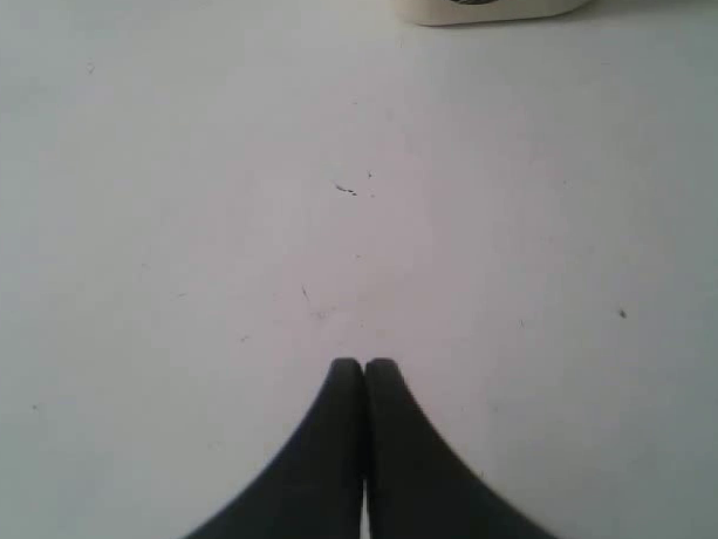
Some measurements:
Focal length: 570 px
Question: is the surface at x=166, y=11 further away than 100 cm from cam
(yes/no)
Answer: no

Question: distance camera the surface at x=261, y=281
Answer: 27.7 cm

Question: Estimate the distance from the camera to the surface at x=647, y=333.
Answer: 23.3 cm

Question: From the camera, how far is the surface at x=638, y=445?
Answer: 20.7 cm

